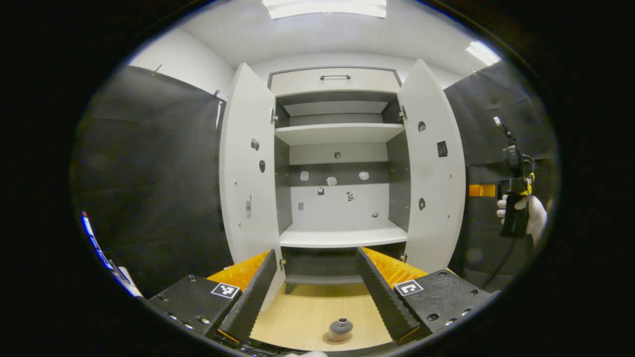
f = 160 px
In this image, the depth of the open cabinet located at (337,238) is roughly 52.2 centimetres.
Point (209,85) has a depth from the camera of 104.6 centimetres.
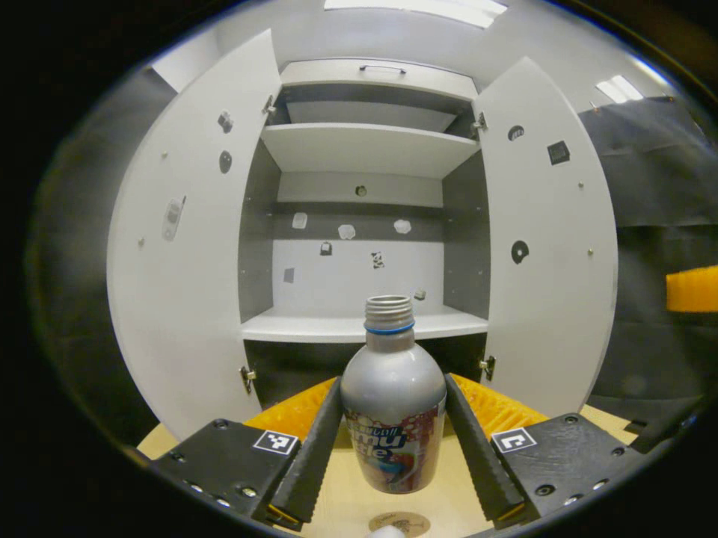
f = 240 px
In this image, the depth of the cabinet located at (333,326) is roughly 42.1 centimetres.
The bottle located at (393,407) has a depth from the camera of 9.3 centimetres.
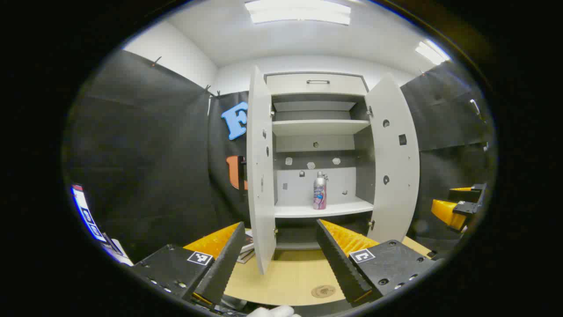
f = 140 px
In this image, the depth of point (374,96) is roughly 44.1 centimetres.
The cabinet located at (317,83) has a depth from the camera of 56.2 centimetres.
